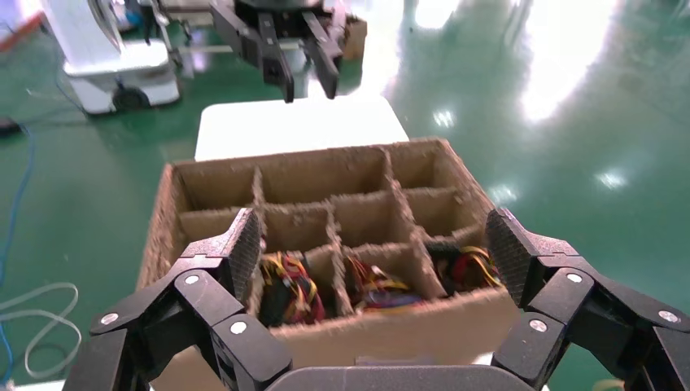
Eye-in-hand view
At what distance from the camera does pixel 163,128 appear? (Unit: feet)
7.6 ft
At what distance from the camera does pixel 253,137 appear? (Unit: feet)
3.3 ft
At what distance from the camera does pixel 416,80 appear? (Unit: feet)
9.7 ft
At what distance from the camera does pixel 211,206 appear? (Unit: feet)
1.7 ft
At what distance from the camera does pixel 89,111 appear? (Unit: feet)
7.6 ft
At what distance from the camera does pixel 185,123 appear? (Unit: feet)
7.7 ft
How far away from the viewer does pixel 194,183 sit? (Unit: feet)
1.6 ft
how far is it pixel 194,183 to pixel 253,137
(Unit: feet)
1.7 ft
